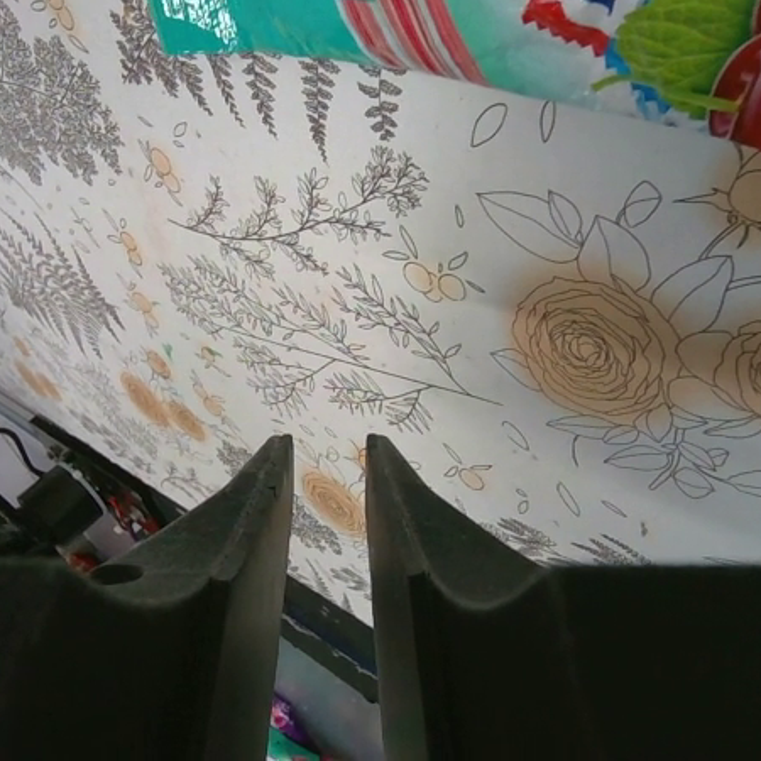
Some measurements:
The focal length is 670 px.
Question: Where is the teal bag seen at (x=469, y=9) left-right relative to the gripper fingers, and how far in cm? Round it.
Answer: right 2 cm

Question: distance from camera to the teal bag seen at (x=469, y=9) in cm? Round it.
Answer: 10 cm

